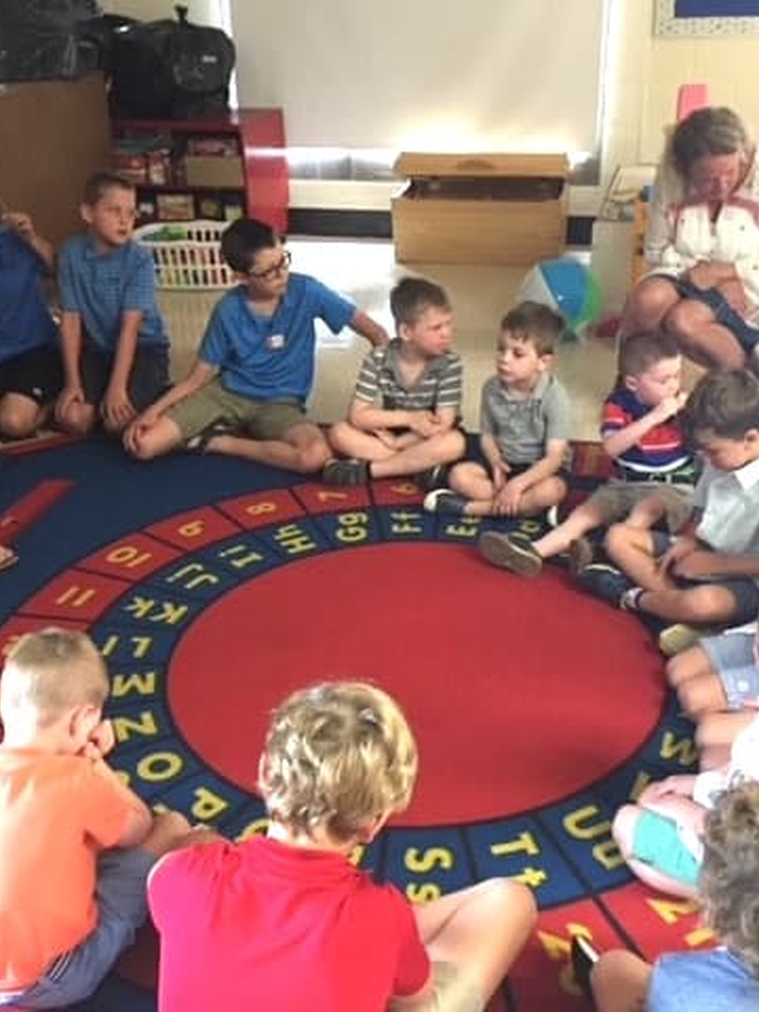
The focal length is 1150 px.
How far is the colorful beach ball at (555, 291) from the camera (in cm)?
426.6
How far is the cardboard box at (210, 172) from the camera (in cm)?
528.5
